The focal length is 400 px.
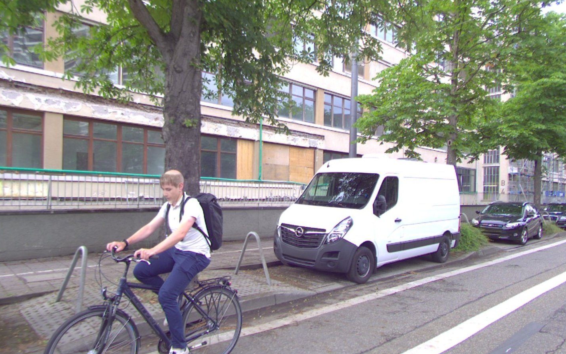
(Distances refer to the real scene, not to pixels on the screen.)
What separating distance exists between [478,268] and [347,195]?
3281 mm

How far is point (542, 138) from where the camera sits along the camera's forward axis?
1825 cm

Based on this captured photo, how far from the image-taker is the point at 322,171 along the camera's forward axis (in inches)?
362

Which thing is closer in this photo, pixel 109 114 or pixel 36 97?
pixel 36 97

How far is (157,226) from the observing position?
3470mm

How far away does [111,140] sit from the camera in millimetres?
18107

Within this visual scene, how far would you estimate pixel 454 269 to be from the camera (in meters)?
9.04

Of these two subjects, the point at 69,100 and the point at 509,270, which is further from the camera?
the point at 69,100

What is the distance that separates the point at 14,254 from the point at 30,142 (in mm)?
15672

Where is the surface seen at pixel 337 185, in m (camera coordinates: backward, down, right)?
(-9.78, 0.21, 1.31)

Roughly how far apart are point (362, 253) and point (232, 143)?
18.2 meters

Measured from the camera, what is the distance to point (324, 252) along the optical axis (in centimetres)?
724

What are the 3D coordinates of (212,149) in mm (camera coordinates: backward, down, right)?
(-22240, -1476, -3995)

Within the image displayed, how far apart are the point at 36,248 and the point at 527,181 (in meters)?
56.9

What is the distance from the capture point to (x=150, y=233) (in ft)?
11.2

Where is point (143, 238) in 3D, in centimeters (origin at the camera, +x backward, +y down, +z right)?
(-337, 52, -122)

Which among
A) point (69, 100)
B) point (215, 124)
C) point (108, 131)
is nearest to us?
point (69, 100)

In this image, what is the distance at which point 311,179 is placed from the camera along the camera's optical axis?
30.0 feet

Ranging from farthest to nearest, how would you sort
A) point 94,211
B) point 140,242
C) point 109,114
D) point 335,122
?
point 335,122 > point 109,114 > point 94,211 > point 140,242

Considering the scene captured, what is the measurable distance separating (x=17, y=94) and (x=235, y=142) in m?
11.3

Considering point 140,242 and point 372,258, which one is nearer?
point 140,242

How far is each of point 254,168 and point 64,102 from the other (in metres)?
11.1

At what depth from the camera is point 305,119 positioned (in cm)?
2785
